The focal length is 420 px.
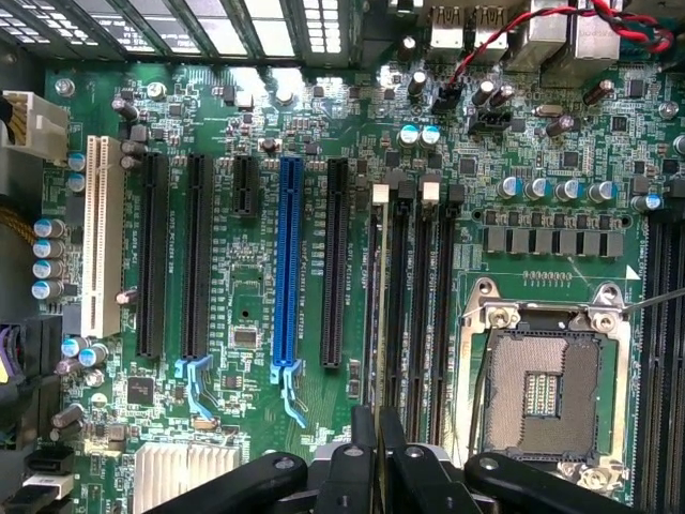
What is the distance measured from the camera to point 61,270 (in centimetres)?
19.0

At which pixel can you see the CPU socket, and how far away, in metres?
[541,396], 0.188 metres

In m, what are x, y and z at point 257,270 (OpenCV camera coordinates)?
(-0.038, 0.004, 0.191)

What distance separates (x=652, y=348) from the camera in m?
0.184

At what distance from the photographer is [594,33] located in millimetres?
157

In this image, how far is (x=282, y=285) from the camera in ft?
0.597

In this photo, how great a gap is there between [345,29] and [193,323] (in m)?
0.136

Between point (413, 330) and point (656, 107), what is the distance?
5.80 inches

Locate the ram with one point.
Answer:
(377,321)

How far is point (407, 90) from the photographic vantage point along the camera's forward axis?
0.619ft

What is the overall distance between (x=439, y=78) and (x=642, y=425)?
0.181 m

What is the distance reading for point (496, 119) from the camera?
18.0 centimetres

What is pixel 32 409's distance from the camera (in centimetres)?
17.4

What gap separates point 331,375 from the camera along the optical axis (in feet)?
0.626

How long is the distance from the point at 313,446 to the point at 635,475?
0.481 ft

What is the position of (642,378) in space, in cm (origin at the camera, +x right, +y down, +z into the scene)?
(13.6, 5.3, 18.8)
